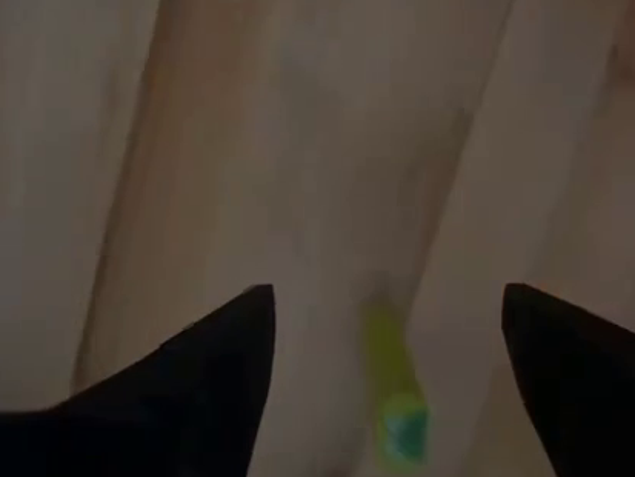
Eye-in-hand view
[request] Distance the end effector must still advance to draw level with the lime green block located at (395, 388)?
1) 1.3 inches 2) 2.5 inches
[reply] 1) 1.3 inches
[request] Shift the hand to face the lime green block located at (395, 388): how much over and up or down?
1) right: 0.2 inches, then down: 2.0 inches 2) right: 0.2 inches, then up: 2.0 inches
[reply] 1) right: 0.2 inches, then down: 2.0 inches
